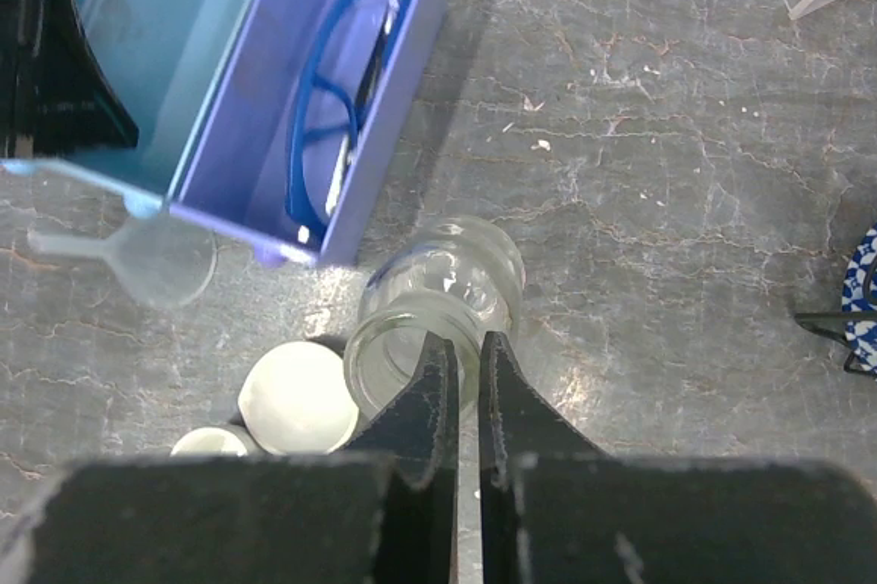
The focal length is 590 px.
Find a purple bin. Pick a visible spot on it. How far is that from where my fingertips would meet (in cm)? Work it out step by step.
Where the fingertips would meet: at (474, 345), depth ≈ 14.9 cm
Purple bin: at (230, 192), depth ≈ 31.5 cm
Ahead = object depth − fingertip depth = 31.5 − 14.9 = 16.6 cm
Right of the fingertips ≈ -13.2 cm
Down from the fingertips ≈ -5.8 cm
Straight-line distance = √(ahead² + right² + down²) = √(16.6² + (-13.2)² + (-5.8)²) = 22.0 cm
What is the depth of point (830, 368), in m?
0.33
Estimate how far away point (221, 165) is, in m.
0.30
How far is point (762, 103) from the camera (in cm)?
34.0
